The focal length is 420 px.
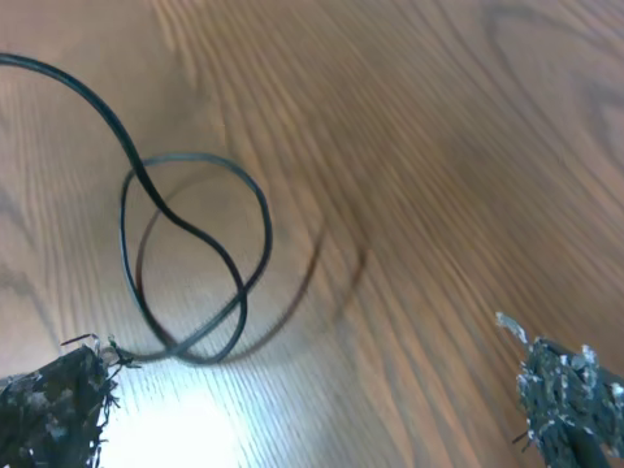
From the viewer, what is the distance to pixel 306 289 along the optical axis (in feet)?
0.955

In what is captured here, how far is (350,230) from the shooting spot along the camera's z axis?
0.302 metres

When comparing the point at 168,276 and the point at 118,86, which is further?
the point at 118,86

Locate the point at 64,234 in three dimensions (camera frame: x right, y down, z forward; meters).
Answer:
(-0.208, 0.001, 0.349)

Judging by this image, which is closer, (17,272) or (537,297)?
(537,297)

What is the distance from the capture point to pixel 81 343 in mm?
307

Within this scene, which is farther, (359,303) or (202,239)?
(202,239)

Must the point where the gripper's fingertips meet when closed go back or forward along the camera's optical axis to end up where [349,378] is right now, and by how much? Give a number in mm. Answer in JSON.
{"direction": "forward", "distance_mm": 169}

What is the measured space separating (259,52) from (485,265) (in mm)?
272

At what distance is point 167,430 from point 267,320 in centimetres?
9.5

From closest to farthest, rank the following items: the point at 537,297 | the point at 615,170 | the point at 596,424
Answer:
the point at 596,424 < the point at 537,297 < the point at 615,170

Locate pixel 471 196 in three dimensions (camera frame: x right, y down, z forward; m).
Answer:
(0.111, -0.026, 0.294)

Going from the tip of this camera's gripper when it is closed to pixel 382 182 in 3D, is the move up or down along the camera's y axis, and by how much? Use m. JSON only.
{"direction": "up", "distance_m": 0.072}

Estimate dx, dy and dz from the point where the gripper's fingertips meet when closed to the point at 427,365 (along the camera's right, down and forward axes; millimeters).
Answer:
(72, 46, 163)

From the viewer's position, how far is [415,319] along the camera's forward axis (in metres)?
0.270

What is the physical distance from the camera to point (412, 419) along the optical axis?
0.248m

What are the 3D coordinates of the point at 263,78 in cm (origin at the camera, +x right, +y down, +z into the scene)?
(-4.3, -13.8, 37.3)

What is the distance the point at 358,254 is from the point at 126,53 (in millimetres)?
322

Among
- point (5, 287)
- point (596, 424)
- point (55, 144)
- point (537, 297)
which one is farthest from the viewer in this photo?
point (55, 144)

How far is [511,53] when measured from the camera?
0.334m

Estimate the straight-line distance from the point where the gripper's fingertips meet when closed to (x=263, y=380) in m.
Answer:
0.190

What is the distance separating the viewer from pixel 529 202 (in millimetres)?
285

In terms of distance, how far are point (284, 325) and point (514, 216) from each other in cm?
17.1

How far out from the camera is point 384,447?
9.65 inches

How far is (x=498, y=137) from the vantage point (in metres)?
0.308

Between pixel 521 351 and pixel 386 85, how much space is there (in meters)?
0.222

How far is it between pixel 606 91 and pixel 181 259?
335 millimetres
